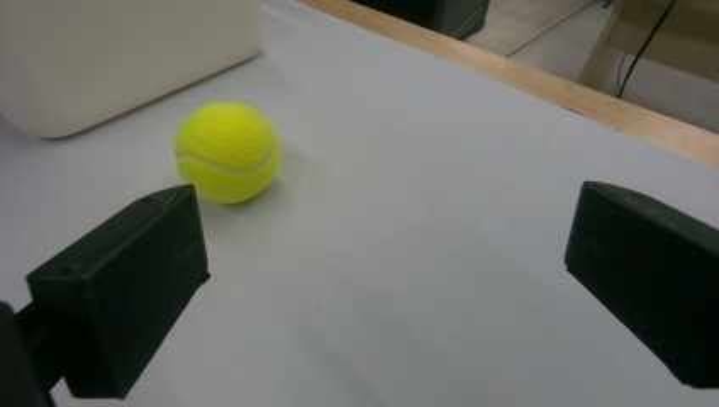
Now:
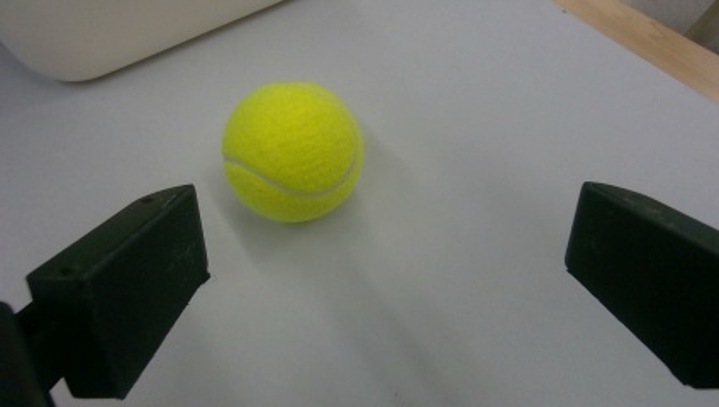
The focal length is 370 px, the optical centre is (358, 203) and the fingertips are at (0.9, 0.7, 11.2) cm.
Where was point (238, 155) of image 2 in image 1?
[185, 149]
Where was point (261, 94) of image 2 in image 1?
[200, 109]
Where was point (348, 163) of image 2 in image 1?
[266, 149]
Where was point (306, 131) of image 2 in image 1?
[231, 126]
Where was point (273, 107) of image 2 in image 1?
[208, 114]
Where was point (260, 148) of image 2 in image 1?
[200, 140]
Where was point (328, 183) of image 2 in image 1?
[252, 163]
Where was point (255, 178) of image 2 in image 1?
[198, 163]
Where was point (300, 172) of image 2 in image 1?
[229, 153]
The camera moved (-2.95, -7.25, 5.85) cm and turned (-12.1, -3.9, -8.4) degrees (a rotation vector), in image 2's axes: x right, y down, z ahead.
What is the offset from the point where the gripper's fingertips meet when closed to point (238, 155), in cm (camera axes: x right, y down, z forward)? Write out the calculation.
Match in image 1: (185, 149)
Lens distortion: small
Without the rotation = (185, 149) rotated by (12.1, 3.9, 8.4) degrees = (221, 44)
Parallax in y = 44 - 155 = -111 px
Pixels from centre = 44 - 203 = -159 px
Depth = (focal length * move down - pixels from centre * move ahead) / parallax = (370 * (-7.25) - (-159) * 5.85) / (-111) = (-2682.5 - (-930.15)) / (-111) = -1752.35 / (-111) = 15.8 cm
Right of the camera = (x - centre x) * depth / focal length = (238 - 358) * 15.8 / 370 = -5.1 cm
Down from the camera = (y - centre y) * depth / focal length = (155 - 203) * 15.8 / 370 = -2.0 cm
Offset = (right, down, depth) - fingertips = (-5.1, -2.0, 15.8) - (0.9, 0.7, 11.2) = (-6.0, -2.7, 4.6) cm
Between the fingers? no
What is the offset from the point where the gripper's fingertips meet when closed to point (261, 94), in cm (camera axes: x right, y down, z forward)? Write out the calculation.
Match in image 1: (200, 109)
Lens distortion: small
Without the rotation = (200, 109) rotated by (12.1, 3.9, 8.4) degrees = (239, 1)
Parallax in y = 1 - 94 = -93 px
Pixels from centre = 1 - 203 = -202 px
Depth = (focal length * move down - pixels from centre * move ahead) / parallax = (370 * (-7.25) - (-202) * 5.85) / (-93) = (-2682.5 - (-1181.7)) / (-93) = -1500.8 / (-93) = 16.1 cm
Right of the camera = (x - centre x) * depth / focal length = (261 - 358) * 16.1 / 370 = -4.2 cm
Down from the camera = (y - centre y) * depth / focal length = (94 - 203) * 16.1 / 370 = -4.7 cm
Offset = (right, down, depth) - fingertips = (-4.2, -4.7, 16.1) - (0.9, 0.7, 11.2) = (-5.1, -5.4, 4.9) cm
Between the fingers? no
